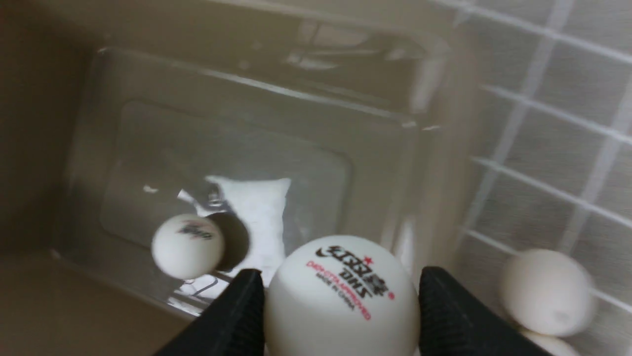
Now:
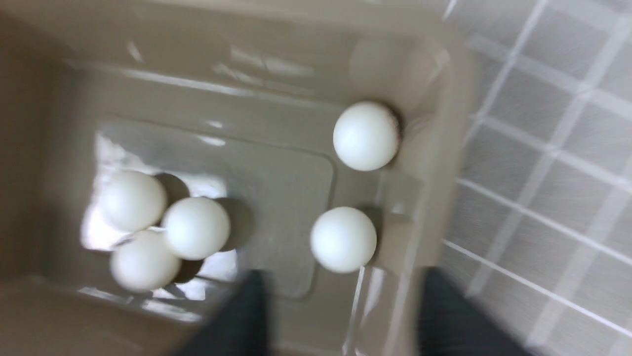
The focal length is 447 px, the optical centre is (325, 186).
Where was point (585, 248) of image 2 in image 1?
out of view
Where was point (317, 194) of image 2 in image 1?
[330, 191]
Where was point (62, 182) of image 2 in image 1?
[86, 164]
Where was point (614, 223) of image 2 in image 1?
out of view
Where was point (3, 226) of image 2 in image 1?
[26, 203]
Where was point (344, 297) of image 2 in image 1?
hidden
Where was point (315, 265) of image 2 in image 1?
hidden
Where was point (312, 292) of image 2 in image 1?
hidden
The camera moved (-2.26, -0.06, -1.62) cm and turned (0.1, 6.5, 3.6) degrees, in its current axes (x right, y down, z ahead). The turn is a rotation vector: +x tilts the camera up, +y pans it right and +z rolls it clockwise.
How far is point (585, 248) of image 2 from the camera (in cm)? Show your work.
Same point in image 1: out of view, so can't triangulate
Estimated depth ≈ 27.1 cm
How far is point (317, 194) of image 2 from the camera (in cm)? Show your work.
Same point in image 1: (330, 191)
Lens distortion: small
Without the rotation = (330, 191) rotated by (-0.1, -6.5, -3.6) degrees = (279, 193)
Disparity in x = 279 - 317 = -38 px
Pixels from centre = 279 - 325 = -46 px
Depth = (focal length · move right - pixels from centre · move ahead) / disparity = (447 · (-2.26) - (-46) · (-1.62)) / (-38) = (-1010.22 - 74.52) / (-38) = -1084.74 / (-38) = 28.5 cm
